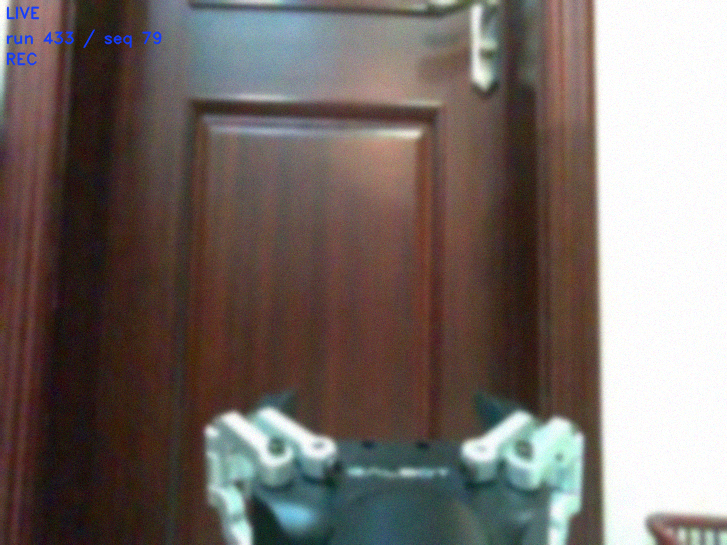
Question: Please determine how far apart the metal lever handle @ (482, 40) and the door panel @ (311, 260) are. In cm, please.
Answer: 40.9

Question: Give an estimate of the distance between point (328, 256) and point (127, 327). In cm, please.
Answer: 34.2

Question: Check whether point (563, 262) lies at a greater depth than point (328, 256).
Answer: no

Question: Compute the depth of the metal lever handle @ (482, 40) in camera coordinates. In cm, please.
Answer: 63.7

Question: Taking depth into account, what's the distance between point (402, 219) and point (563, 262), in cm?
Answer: 25.1

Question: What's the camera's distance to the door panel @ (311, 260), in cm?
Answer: 62.4

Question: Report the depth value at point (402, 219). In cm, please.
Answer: 63.1

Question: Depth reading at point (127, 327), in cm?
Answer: 60.7

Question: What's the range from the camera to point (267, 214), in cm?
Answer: 62.8

